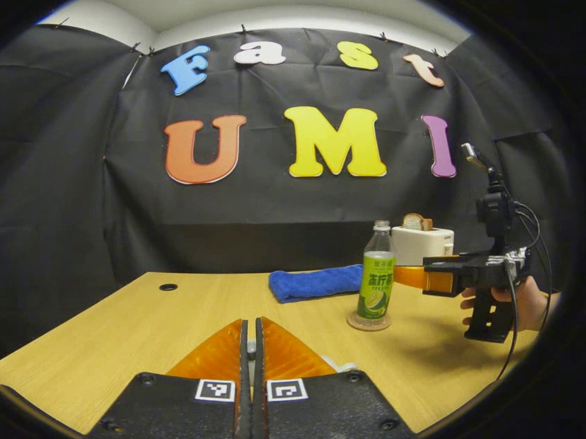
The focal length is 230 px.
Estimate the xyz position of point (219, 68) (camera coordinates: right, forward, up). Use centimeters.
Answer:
(-27.0, 71.6, 75.9)

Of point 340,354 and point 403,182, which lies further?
point 403,182

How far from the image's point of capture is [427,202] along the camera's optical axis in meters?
0.72

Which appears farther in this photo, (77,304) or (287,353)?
(77,304)

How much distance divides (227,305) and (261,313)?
0.09 metres

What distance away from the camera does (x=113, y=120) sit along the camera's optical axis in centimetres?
62.5

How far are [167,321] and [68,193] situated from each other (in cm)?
62.8

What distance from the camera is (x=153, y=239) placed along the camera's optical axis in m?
0.68

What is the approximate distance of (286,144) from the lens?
0.71 meters

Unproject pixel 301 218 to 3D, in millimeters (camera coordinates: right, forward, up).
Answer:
(27, 701, 5)

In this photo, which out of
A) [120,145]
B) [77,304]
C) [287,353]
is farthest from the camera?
[120,145]

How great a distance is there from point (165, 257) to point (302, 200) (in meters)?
0.54

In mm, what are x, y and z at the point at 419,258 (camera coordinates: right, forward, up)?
(351, 526, -111)

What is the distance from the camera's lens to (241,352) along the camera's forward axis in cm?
9.5

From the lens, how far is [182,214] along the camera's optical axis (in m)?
0.68

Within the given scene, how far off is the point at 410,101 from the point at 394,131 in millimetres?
231

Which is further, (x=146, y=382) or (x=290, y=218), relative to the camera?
(x=290, y=218)

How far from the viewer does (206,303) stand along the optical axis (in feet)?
1.45

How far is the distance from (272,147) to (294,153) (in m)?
0.08

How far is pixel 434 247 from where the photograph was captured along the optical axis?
48.4cm

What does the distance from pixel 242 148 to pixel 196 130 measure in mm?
207

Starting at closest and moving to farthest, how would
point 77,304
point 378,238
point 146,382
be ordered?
point 146,382, point 378,238, point 77,304

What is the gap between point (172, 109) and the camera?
701mm
